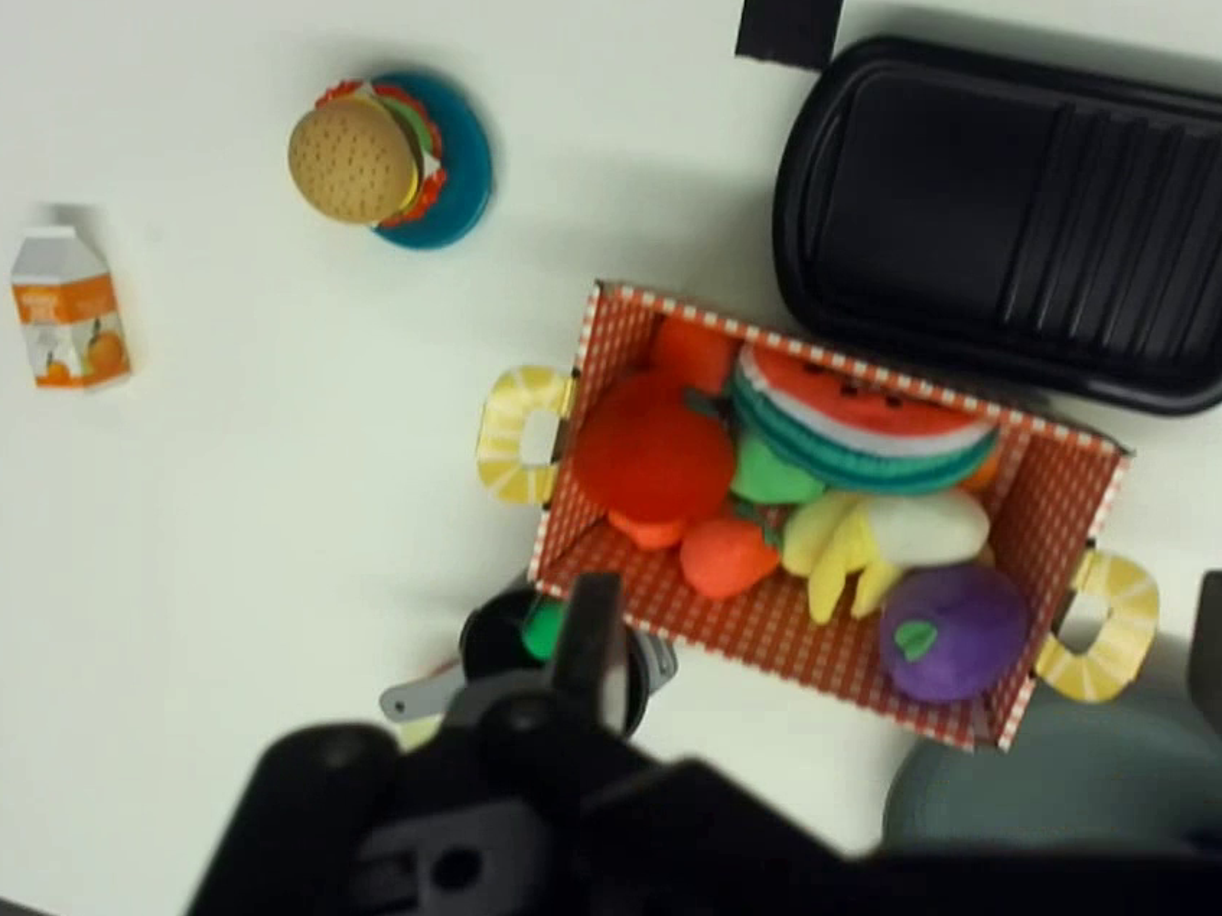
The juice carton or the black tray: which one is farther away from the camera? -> The juice carton
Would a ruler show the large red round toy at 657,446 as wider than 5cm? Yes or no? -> Yes
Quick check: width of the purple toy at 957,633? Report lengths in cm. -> 7.7cm
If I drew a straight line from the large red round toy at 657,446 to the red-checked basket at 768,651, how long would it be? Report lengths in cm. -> 13.6cm
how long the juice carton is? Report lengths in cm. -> 10.1cm
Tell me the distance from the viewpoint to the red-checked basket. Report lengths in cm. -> 57.3cm
